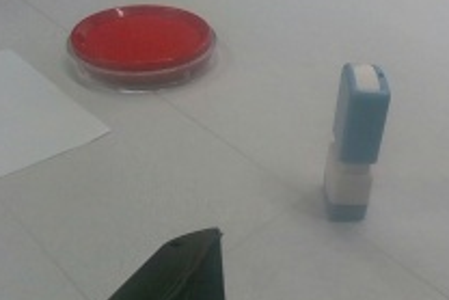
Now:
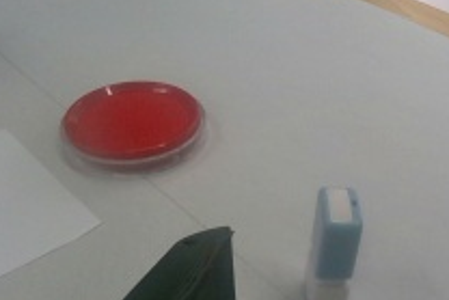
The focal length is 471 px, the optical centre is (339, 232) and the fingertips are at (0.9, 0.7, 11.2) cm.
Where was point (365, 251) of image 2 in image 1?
[388, 155]
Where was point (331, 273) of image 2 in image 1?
[355, 155]
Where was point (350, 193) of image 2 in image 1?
[376, 68]
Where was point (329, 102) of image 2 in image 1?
[342, 33]
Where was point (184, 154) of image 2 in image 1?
[195, 72]
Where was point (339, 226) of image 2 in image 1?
[365, 95]
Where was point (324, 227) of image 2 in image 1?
[350, 97]
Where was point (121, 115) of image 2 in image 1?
[130, 33]
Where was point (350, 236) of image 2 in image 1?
[377, 107]
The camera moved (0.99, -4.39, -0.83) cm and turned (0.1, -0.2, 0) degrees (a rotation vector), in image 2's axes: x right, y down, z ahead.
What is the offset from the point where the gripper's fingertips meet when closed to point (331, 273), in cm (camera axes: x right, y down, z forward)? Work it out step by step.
Match in image 1: (355, 155)
Lens distortion: small
Without the rotation = (355, 155) rotated by (-0.1, 0.2, 0) degrees = (357, 156)
Disparity in y = 156 - 273 = -117 px
Pixels from centre = 156 - 232 = -76 px
Depth = (focal length * move down - pixels from centre * move ahead) / disparity = (471 * (-4.39) - (-76) * (-0.83)) / (-117) = (-2067.69 - 63.08) / (-117) = -2130.77 / (-117) = 18.2 cm
Right of the camera = (x - centre x) * depth / focal length = (331 - 339) * 18.2 / 471 = -0.3 cm
Down from the camera = (y - centre y) * depth / focal length = (273 - 232) * 18.2 / 471 = 1.6 cm
Offset = (right, down, depth) - fingertips = (-0.3, 1.6, 18.2) - (0.9, 0.7, 11.2) = (-1.2, 0.9, 7.0) cm
Would closing now pinch that exact spot? no
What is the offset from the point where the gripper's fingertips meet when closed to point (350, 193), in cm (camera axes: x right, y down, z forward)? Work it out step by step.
Match in image 1: (376, 68)
Lens distortion: small
Without the rotation = (376, 68) rotated by (-0.1, 0.2, 0) degrees = (378, 69)
Disparity in y = 69 - 193 = -124 px
Pixels from centre = 69 - 232 = -163 px
Depth = (focal length * move down - pixels from centre * move ahead) / disparity = (471 * (-4.39) - (-163) * (-0.83)) / (-124) = (-2067.69 - 135.29) / (-124) = -2202.98 / (-124) = 17.8 cm
Right of the camera = (x - centre x) * depth / focal length = (350 - 339) * 17.8 / 471 = 0.4 cm
Down from the camera = (y - centre y) * depth / focal length = (193 - 232) * 17.8 / 471 = -1.5 cm
Offset = (right, down, depth) - fingertips = (0.4, -1.5, 17.8) - (0.9, 0.7, 11.2) = (-0.5, -2.2, 6.6) cm
Would closing now pinch that exact spot? no
